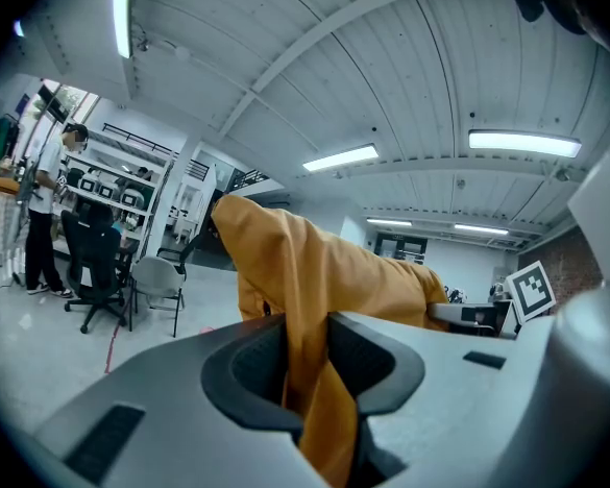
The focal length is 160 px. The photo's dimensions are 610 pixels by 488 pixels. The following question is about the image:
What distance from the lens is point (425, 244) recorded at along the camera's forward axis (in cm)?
437.8

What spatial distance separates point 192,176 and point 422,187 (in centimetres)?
866.6

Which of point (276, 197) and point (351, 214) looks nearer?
point (351, 214)

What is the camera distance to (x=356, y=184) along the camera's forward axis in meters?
3.169

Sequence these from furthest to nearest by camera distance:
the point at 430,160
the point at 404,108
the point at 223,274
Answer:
the point at 223,274 → the point at 430,160 → the point at 404,108

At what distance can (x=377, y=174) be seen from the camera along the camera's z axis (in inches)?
90.71

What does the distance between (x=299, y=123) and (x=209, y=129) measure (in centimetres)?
178.1

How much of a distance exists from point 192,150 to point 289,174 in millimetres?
2189

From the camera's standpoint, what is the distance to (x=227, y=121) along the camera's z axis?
1.846m

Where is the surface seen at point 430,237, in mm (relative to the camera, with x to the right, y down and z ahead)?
(3976, -190, 4191)

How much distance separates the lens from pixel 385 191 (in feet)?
10.094

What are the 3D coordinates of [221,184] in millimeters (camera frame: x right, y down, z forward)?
(-4524, -3214, 7622)

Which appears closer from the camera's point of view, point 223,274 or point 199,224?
point 223,274

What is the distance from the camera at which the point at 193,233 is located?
14.106 feet

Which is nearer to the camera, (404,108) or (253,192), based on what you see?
(404,108)

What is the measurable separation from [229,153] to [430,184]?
151.40 inches

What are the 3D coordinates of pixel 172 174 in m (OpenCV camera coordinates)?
(-2.273, -1.164, 2.092)

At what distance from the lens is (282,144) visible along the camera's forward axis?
2513mm

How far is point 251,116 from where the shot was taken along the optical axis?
6.269 feet

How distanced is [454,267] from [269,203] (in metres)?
6.819

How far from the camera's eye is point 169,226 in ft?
17.109

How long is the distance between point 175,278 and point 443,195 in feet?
13.709

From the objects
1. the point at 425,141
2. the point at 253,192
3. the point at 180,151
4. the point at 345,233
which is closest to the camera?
the point at 425,141
